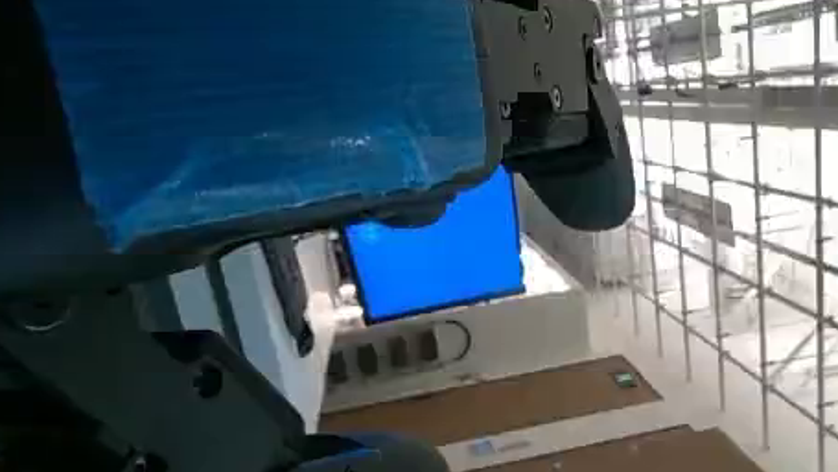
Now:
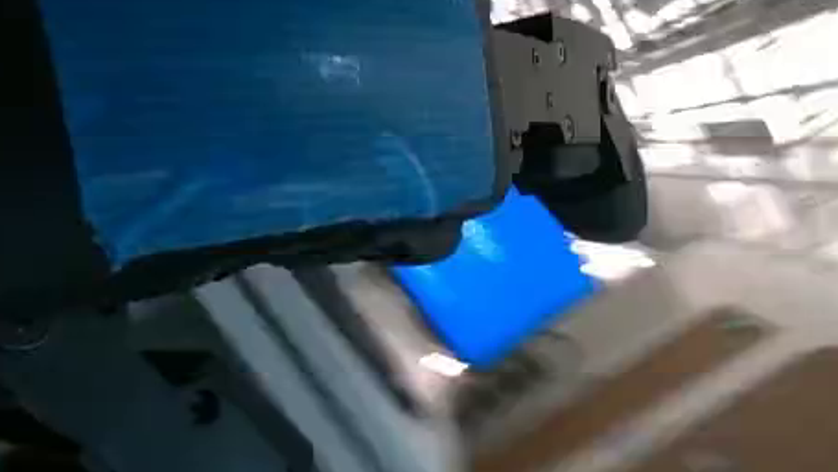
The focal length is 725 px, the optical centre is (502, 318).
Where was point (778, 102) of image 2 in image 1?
[741, 192]
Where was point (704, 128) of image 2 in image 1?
[667, 189]
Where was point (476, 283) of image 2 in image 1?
[410, 239]
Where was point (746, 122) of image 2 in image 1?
[706, 199]
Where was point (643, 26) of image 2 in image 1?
[650, 71]
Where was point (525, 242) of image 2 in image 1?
[472, 219]
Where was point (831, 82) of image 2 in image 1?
[794, 193]
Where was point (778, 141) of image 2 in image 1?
[732, 227]
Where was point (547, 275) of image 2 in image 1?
[481, 259]
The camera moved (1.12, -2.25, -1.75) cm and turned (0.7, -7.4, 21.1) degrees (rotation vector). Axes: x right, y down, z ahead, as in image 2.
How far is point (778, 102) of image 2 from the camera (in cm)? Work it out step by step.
Match in image 1: (741, 192)
Lens distortion: small
Corrected for the turn = (741, 192) rotated by (-0.7, 7.4, -21.1) degrees = (783, 97)
Disparity in x = 783 − 778 = 5 px, too small to triangulate
Depth ≈ 402.8 cm
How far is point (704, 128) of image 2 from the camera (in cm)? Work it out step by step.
Match in image 1: (667, 189)
Lens distortion: small
Corrected for the turn = (667, 189) rotated by (-0.7, 7.4, -21.1) degrees = (707, 124)
Disparity in y = 124 − 128 = -4 px, too small to triangulate
Depth ≈ 470.4 cm
